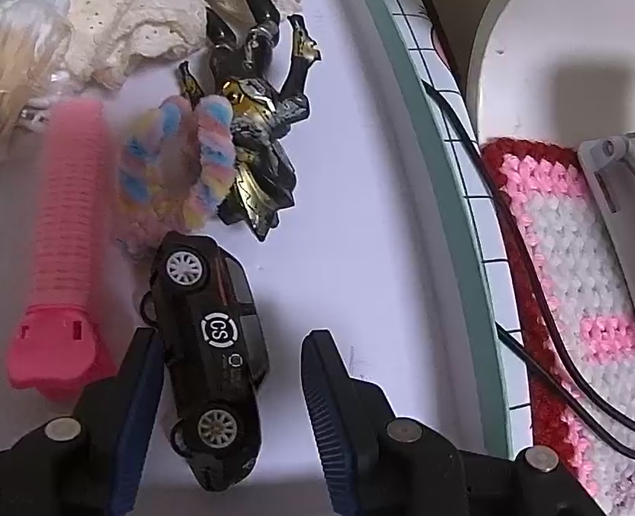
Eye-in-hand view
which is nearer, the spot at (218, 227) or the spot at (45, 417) The spot at (45, 417).
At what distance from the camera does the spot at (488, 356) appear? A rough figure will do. 13 centimetres.
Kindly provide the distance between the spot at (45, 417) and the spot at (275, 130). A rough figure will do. 12 centimetres.
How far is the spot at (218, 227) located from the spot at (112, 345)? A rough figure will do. 6 centimetres.
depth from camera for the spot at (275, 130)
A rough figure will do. 16 centimetres.
